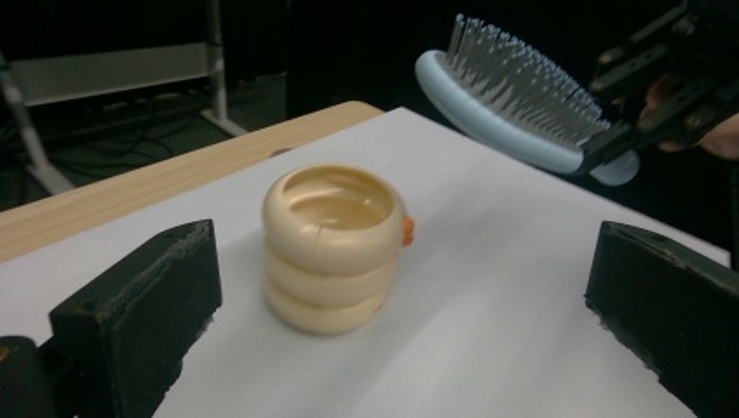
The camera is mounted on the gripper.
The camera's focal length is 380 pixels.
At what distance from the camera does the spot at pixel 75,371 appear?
~54 mm
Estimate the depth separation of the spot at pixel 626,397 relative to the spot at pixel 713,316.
~228 mm
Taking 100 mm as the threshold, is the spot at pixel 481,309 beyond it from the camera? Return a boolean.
True
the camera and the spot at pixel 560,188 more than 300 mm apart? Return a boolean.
True
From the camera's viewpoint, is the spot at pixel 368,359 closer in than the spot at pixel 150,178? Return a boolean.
True
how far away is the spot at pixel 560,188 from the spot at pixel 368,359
~392 mm
